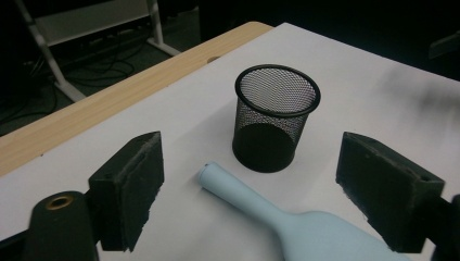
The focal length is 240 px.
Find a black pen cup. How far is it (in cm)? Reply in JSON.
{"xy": [276, 116], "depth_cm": 21.9}
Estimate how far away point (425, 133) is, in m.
0.36
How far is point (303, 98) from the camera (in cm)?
26.7
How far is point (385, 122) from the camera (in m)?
0.37
